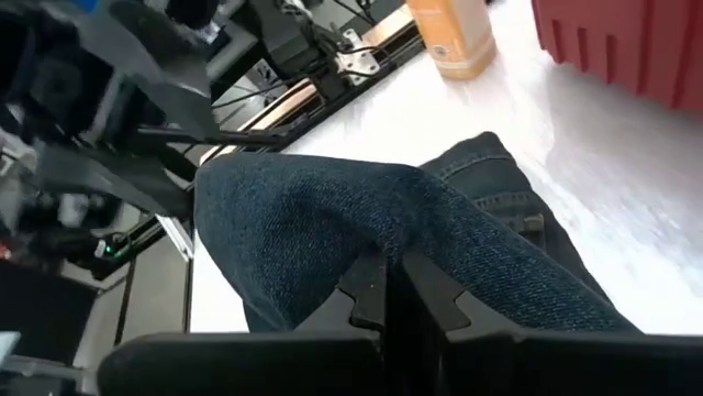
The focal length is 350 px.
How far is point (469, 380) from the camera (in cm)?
5.0
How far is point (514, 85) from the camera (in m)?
0.459
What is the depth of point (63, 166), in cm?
18.2
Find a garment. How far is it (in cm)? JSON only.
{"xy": [293, 210], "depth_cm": 12.1}
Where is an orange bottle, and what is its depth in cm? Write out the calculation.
Pixel: (453, 21)
Opposite edges: (425, 42), (490, 26)
Size in pixels = sqrt((490 - 425)**2 + (42 - 26)**2) = 67 px
Real size ~ 9.0 cm
Depth = focal length * real size / size in pixels = 350 * 9.0 / 67 = 47.0 cm
